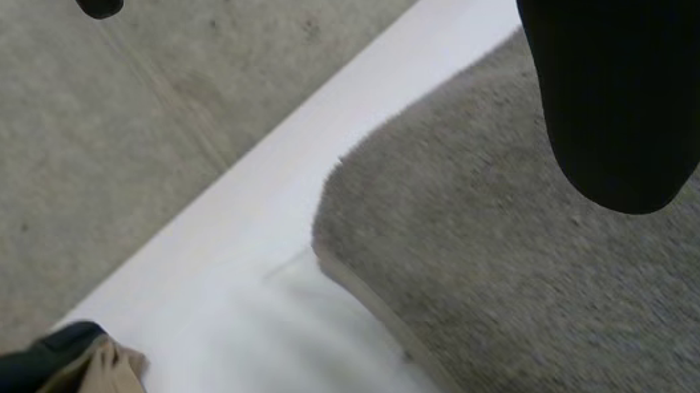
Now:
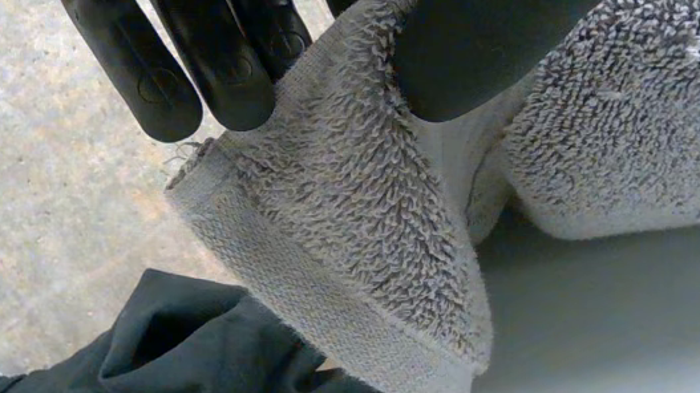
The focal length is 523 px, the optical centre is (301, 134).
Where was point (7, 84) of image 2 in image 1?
out of view
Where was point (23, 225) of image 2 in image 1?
out of view
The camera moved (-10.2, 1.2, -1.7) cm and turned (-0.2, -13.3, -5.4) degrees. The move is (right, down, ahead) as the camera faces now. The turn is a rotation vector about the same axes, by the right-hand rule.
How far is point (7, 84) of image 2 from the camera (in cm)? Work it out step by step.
Same point in image 1: out of view, so can't triangulate
Estimated depth: about 53.4 cm
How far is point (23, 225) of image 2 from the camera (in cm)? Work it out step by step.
Same point in image 1: out of view, so can't triangulate
Estimated depth: about 54.6 cm
